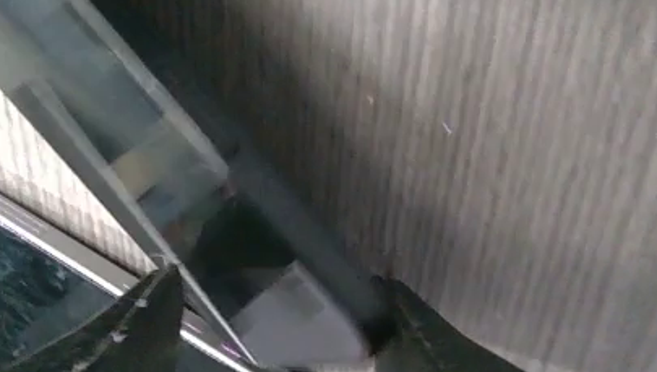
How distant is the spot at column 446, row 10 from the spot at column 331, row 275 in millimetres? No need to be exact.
Approximately 51 millimeters
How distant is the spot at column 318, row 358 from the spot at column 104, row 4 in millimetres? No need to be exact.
Approximately 80 millimeters
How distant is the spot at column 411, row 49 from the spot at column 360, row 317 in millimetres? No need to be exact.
Approximately 50 millimeters
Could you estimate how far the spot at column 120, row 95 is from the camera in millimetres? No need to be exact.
Approximately 131 millimeters
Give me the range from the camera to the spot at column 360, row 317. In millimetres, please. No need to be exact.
Approximately 133 millimeters
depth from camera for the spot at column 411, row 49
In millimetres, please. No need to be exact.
Approximately 124 millimeters
